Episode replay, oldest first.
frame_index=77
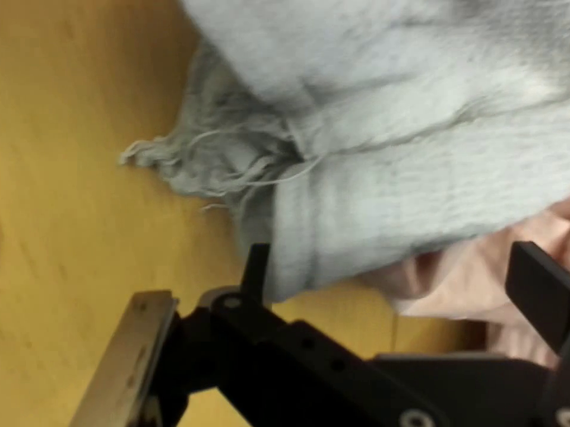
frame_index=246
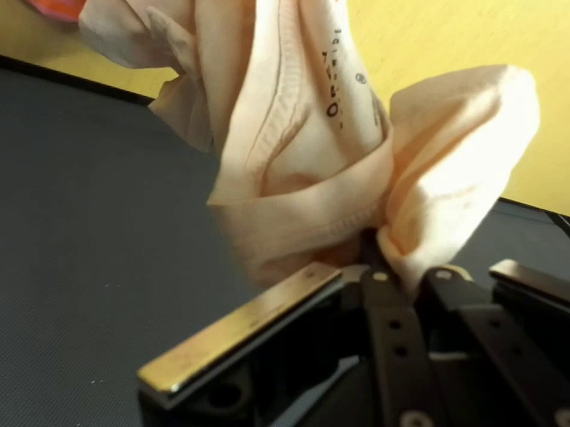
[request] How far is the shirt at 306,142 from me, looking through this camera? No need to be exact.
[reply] Roughly 17 cm.
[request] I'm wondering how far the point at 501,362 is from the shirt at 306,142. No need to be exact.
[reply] Straight line: 11 cm.
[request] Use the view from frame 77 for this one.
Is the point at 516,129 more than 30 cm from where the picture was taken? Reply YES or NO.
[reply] NO
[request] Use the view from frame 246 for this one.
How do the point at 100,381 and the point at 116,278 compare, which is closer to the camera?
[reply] The point at 100,381, it seems.
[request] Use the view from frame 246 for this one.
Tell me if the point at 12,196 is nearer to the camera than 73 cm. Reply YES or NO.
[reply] YES
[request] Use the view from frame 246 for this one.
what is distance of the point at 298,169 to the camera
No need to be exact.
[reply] The depth is 17 cm.
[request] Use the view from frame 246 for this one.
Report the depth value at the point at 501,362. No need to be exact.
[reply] Depth: 8 cm.
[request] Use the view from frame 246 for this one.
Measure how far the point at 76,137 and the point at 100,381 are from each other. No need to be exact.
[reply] It comes to 27 cm.
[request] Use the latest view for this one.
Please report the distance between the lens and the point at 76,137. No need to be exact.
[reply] Somewhere near 48 cm.
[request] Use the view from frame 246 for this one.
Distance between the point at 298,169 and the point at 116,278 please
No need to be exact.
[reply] It comes to 27 cm.
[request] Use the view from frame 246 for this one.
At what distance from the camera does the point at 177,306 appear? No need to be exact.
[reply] Roughly 39 cm from the viewpoint.
